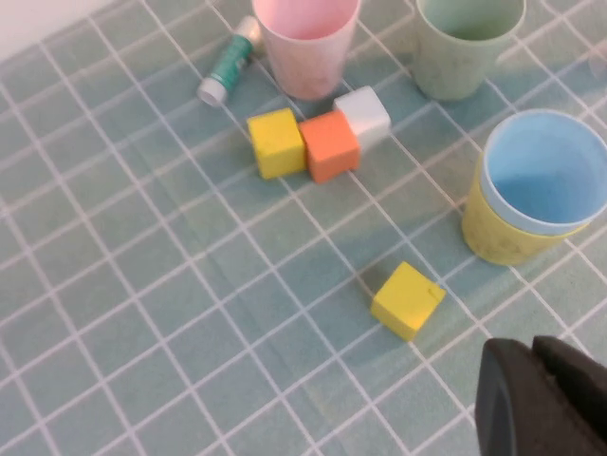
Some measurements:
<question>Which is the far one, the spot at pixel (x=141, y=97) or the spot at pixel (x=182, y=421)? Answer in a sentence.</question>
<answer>Comparing the spot at pixel (x=141, y=97) with the spot at pixel (x=182, y=421), the object at greater depth is the spot at pixel (x=141, y=97).</answer>
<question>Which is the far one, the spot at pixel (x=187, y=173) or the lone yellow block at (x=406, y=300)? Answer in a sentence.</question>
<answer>Comparing the spot at pixel (x=187, y=173) with the lone yellow block at (x=406, y=300), the object at greater depth is the spot at pixel (x=187, y=173).</answer>
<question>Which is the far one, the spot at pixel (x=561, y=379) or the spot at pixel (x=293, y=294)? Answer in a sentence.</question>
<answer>Comparing the spot at pixel (x=561, y=379) with the spot at pixel (x=293, y=294), the object at greater depth is the spot at pixel (x=293, y=294).</answer>
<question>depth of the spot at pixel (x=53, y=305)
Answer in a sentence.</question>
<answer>In this image, the depth of the spot at pixel (x=53, y=305) is roughly 41.6 centimetres.</answer>
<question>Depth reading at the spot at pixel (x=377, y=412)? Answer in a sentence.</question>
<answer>The depth of the spot at pixel (x=377, y=412) is 38.5 centimetres.</answer>
